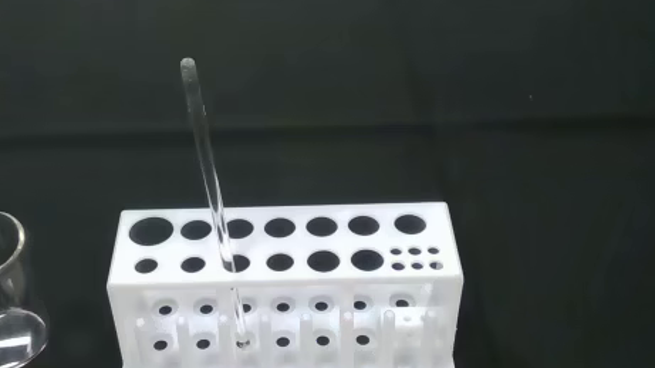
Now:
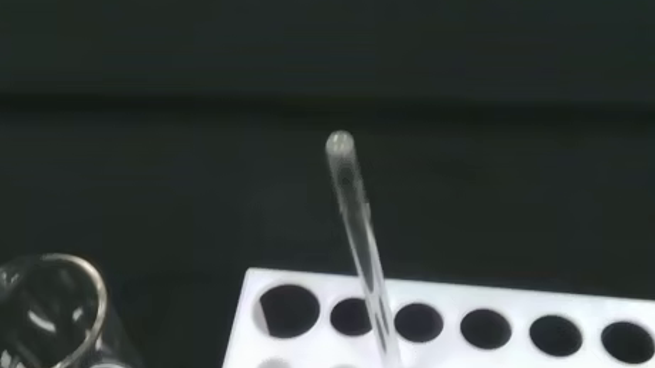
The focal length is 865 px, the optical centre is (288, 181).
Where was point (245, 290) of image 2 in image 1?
[122, 222]
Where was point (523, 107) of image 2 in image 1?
[302, 131]
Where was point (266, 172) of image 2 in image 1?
[122, 182]
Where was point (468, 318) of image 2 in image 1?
[269, 224]
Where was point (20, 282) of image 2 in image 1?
out of view
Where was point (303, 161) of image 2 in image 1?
[149, 173]
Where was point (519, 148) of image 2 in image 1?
[301, 155]
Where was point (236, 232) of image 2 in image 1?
[103, 221]
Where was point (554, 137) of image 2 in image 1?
[324, 147]
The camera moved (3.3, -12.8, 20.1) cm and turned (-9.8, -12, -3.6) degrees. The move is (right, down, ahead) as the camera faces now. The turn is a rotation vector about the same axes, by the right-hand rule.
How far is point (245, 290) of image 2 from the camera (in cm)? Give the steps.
Match in image 1: (122, 222)
Lens distortion: small
Corrected for the turn = (122, 222) rotated by (9.8, 12, 3.6) degrees = (307, 69)
Disparity in y = 69 - 290 = -221 px
Pixels from centre = 69 - 181 = -112 px
Depth = (focal length * move down - pixels from centre * move ahead) / disparity = (865 * (-12.8) - (-112) * 20.1) / (-221) = (-11072 - (-2251.2)) / (-221) = -8820.8 / (-221) = 39.9 cm
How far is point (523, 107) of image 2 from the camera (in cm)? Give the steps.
Match in image 1: (302, 131)
Lens distortion: small
Corrected for the turn = (302, 131) rotated by (9.8, 12, 3.6) degrees = (498, -17)
Disparity in y = -17 - 107 = -124 px
Pixels from centre = -17 - 181 = -198 px
Depth = (focal length * move down - pixels from centre * move ahead) / disparity = (865 * (-12.8) - (-198) * 20.1) / (-124) = (-11072 - (-3979.8)) / (-124) = -7092.2 / (-124) = 57.2 cm
